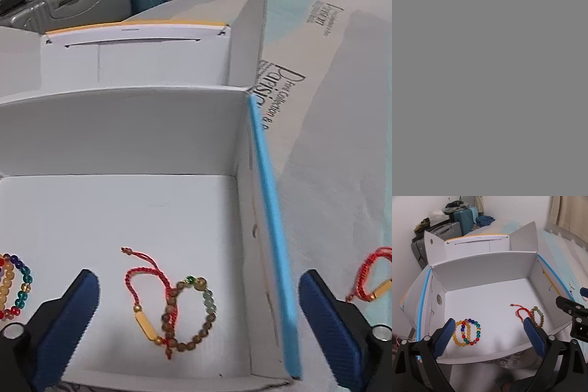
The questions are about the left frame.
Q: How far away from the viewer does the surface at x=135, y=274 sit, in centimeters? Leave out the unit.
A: 26.3
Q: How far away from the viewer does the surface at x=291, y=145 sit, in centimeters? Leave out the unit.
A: 36.9
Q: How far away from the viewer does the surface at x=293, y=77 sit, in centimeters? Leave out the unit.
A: 48.8
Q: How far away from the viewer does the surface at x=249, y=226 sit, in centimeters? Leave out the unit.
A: 24.6
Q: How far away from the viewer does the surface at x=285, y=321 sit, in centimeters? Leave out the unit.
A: 13.3
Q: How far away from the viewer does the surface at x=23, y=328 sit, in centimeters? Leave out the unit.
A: 6.4
